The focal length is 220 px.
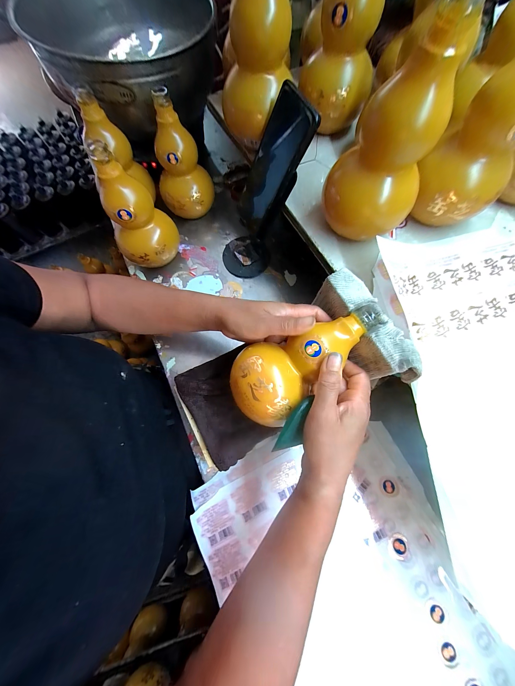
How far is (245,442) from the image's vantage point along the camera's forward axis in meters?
0.287

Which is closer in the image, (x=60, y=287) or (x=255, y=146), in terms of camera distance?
(x=60, y=287)

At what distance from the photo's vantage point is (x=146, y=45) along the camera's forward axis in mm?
406

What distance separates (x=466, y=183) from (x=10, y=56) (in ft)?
8.218

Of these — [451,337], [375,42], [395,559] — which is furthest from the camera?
[375,42]

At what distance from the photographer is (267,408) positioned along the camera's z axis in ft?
0.739

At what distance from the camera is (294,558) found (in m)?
0.183

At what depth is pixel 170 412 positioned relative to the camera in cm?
34.2

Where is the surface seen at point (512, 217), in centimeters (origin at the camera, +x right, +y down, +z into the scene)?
(35.4, -17.4, 30.4)

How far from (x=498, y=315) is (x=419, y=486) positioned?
0.824ft

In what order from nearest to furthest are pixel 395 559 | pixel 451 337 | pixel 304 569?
pixel 304 569, pixel 451 337, pixel 395 559

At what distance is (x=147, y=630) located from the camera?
0.580 meters

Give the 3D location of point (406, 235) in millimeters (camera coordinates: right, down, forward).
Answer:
(200, -144, 294)

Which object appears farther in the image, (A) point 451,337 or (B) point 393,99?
(A) point 451,337

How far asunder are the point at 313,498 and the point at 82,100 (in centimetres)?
56.9

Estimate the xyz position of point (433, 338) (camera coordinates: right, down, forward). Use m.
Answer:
(0.198, -0.005, 0.248)

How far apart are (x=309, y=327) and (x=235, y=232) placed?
1.033 ft

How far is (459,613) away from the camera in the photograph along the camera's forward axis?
268 millimetres

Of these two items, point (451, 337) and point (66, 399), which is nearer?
point (66, 399)

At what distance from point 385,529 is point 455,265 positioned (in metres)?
0.361

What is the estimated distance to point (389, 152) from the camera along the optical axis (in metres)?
0.200

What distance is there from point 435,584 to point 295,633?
238mm

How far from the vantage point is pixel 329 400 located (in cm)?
20.4
